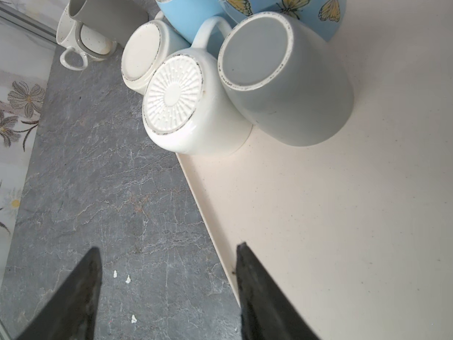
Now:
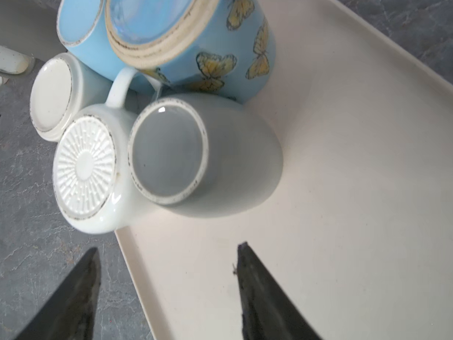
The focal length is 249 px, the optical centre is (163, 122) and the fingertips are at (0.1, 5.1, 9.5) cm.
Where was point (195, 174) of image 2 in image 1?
[282, 59]
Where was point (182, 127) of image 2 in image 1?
[270, 31]
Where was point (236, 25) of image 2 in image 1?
out of view
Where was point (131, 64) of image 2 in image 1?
out of view
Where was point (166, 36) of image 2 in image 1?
out of view
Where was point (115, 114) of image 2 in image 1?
[200, 53]
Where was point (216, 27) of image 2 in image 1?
out of view
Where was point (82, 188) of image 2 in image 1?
[170, 111]
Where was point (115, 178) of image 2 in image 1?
[201, 95]
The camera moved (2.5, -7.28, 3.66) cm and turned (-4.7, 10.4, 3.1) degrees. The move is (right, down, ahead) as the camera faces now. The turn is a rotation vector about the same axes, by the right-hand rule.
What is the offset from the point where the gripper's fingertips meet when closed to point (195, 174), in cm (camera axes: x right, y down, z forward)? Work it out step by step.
Same point in image 1: (282, 59)
Lens distortion: small
With the camera's turn undone = (282, 59) rotated by (4.7, -10.4, -3.1) degrees = (229, 37)
Disparity in y = 37 - 174 = -137 px
Pixels from centre = 37 - 122 = -85 px
Depth = (focal length · move down - pixels from centre · move ahead) / disparity = (249 · (-7.28) - (-85) · 3.66) / (-137) = (-1812.72 - (-311.1)) / (-137) = -1501.62 / (-137) = 11.0 cm
Right of the camera ≈ 1.4 cm
Down from the camera ≈ 2.1 cm
From the fingertips = (right, down, depth) - fingertips = (1.4, 2.1, 11.0) - (0.1, 5.1, 9.5) = (1.3, -3.0, 1.5) cm
Would the fingertips close on that exact spot? no
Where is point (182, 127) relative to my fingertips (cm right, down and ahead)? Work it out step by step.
Same point in image 1: (270, 31)
Lens distortion: small
With the camera's turn undone = (270, 31) rotated by (4.7, -10.4, -3.1) degrees = (217, 9)
Disparity in y = 9 - 127 = -118 px
Pixels from centre = 9 - 122 = -113 px
Depth = (focal length · move down - pixels from centre · move ahead) / disparity = (249 · (-7.28) - (-113) · 3.66) / (-118) = (-1812.72 - (-413.58)) / (-118) = -1399.14 / (-118) = 11.9 cm
Right of the camera = (x - centre x) · depth / focal length = (182 - 163) · 11.9 / 249 = 0.9 cm
Down from the camera = (y - centre y) · depth / focal length = (127 - 122) · 11.9 / 249 = 0.2 cm
From the fingertips = (right, down, depth) - fingertips = (0.9, 0.2, 11.9) - (0.1, 5.1, 9.5) = (0.8, -4.9, 2.4) cm
Would the fingertips close on that exact spot? no
